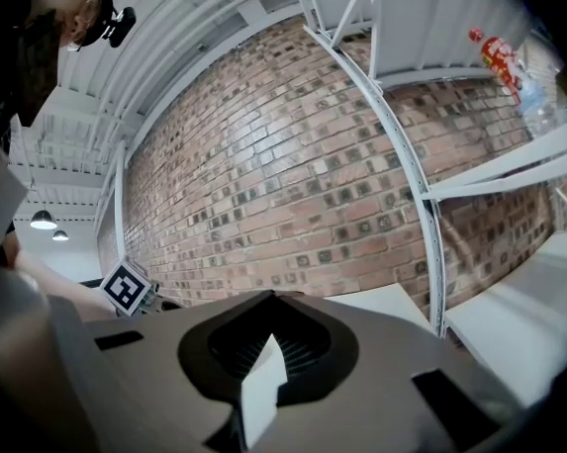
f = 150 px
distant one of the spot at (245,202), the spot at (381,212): the spot at (245,202)
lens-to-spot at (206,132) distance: 69.8 cm
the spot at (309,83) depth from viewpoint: 48.2 cm
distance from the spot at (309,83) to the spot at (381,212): 60.1 cm
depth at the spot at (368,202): 45.2 cm
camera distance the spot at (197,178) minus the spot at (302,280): 18.3 cm
